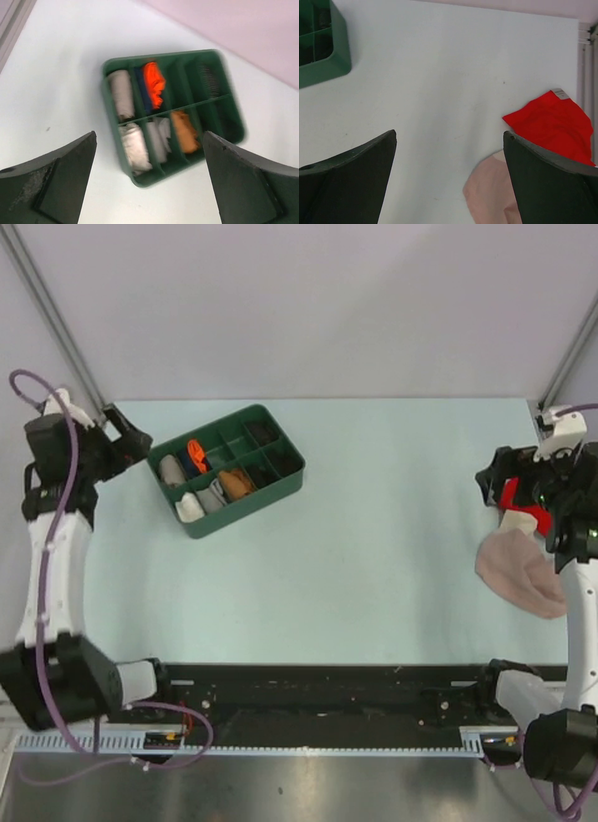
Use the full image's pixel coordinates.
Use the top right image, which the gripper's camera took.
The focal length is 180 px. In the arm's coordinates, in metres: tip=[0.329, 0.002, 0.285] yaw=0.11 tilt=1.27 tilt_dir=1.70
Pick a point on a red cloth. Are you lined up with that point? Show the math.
Red cloth: pixel (553, 123)
Where the gripper would land if lowered vertically: (459, 165)
Error right in the image ≈ 0.195 m
Error up in the image ≈ 0.073 m
Image right, in the arm's axes = (cos(yaw), sin(yaw)) = (cos(0.11), sin(0.11)) = (0.994, 0.110)
Image up, in the arm's axes = (-sin(yaw), cos(yaw)) = (-0.110, 0.994)
Move = error right × image right + error up × image up = 0.195 × (0.994, 0.110) + 0.073 × (-0.110, 0.994) = (0.186, 0.094) m
New position = tip + move = (0.329, 0.002) + (0.186, 0.094) = (0.515, 0.096) m
Length of the move = √(0.186² + 0.094²) = 0.208 m
Lined up (within 0.02 m)? 0.208 ≥ 0.02, so no
